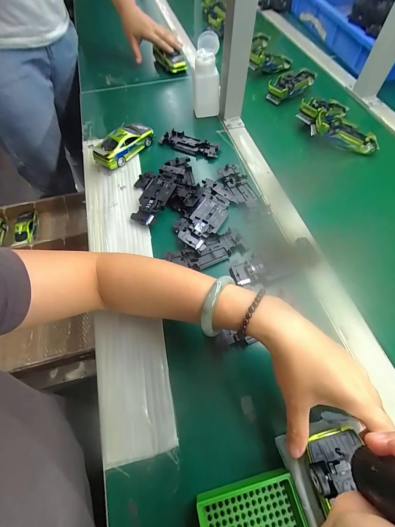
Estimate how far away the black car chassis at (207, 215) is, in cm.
39.9
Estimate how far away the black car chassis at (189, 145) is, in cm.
49.6
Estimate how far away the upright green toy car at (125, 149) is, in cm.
47.7
